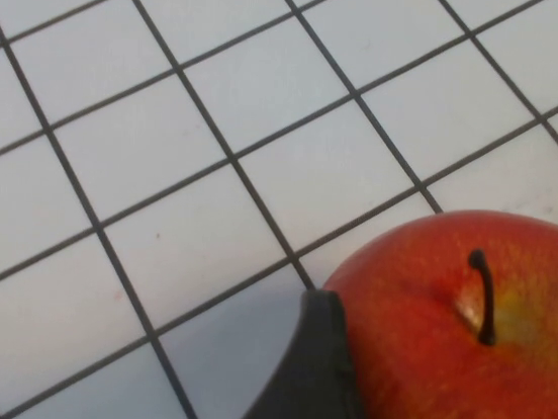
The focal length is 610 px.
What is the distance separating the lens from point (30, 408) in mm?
174

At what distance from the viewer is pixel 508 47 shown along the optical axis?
212mm

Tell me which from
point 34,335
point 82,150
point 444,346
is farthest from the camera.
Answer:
point 82,150

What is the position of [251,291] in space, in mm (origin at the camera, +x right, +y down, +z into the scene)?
(-8, 25, 184)

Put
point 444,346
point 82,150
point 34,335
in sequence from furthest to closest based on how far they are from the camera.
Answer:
point 82,150 > point 34,335 > point 444,346

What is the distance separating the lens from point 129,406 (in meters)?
0.174

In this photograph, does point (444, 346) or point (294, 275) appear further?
point (294, 275)

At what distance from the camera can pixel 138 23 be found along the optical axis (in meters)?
0.220

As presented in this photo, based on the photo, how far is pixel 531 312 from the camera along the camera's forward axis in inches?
4.08

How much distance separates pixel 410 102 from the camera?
20.6cm

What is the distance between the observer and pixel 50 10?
0.730 feet

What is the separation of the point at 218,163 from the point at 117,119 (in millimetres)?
38

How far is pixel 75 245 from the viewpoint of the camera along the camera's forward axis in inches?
7.58

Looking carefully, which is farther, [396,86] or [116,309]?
[396,86]

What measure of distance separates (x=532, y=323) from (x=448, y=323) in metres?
0.014

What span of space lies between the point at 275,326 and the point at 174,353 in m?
0.031

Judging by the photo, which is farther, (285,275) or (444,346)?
(285,275)

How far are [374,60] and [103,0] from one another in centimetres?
10.0

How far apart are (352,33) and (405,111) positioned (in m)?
0.035

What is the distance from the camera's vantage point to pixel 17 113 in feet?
0.685

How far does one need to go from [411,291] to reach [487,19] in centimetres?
14.5

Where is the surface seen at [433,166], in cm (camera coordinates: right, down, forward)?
(5.0, -1.4, 19.7)

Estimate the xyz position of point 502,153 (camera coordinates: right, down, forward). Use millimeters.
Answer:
(73, -18, 199)
